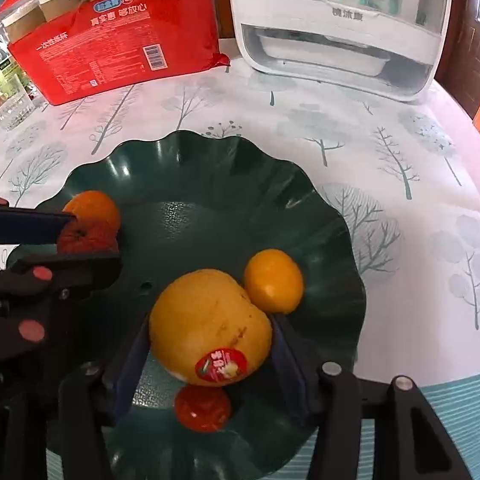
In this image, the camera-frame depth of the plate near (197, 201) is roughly 17.9 cm.
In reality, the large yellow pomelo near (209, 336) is 4.7 cm wide.
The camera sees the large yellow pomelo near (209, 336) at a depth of 9.5 cm.
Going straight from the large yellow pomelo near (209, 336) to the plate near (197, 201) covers 10.7 cm.
